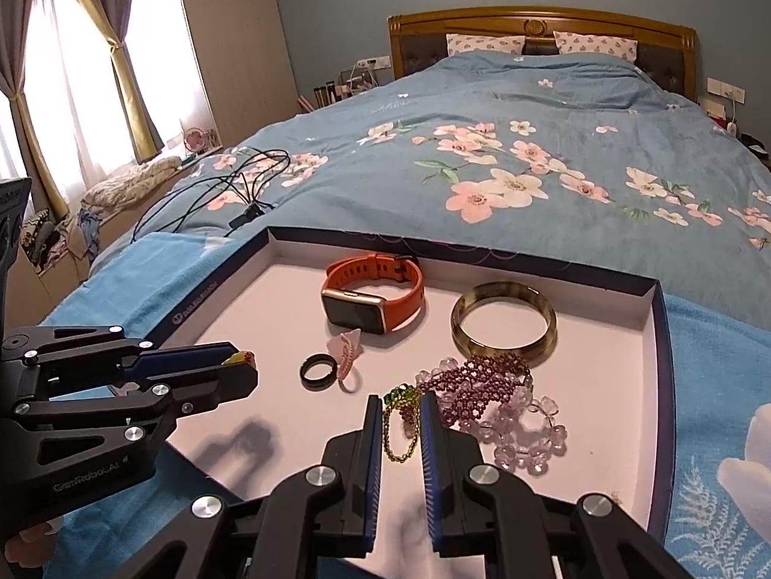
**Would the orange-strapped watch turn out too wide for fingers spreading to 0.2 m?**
no

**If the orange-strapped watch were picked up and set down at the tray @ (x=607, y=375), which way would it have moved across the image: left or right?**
right

